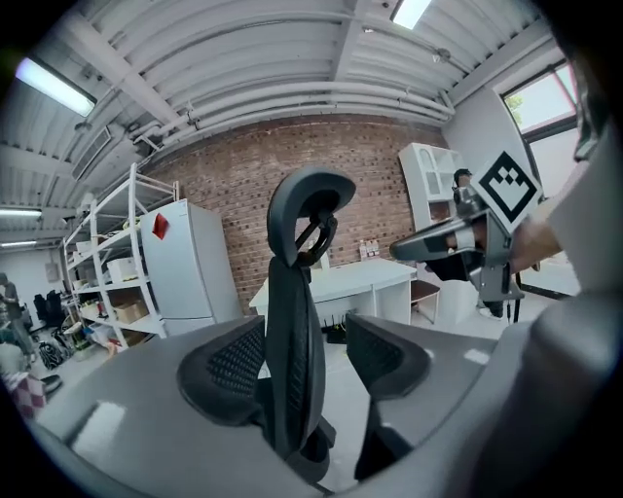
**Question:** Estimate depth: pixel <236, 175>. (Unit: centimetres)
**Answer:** 141.5 centimetres

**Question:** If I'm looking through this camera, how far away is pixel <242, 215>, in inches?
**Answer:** 57.1 inches

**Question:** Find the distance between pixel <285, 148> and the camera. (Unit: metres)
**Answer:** 1.434 metres

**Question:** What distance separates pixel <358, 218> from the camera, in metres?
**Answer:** 1.534 metres

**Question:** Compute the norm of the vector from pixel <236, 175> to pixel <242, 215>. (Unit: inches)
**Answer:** 18.1 inches

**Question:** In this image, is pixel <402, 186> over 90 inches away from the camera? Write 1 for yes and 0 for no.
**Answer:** 0

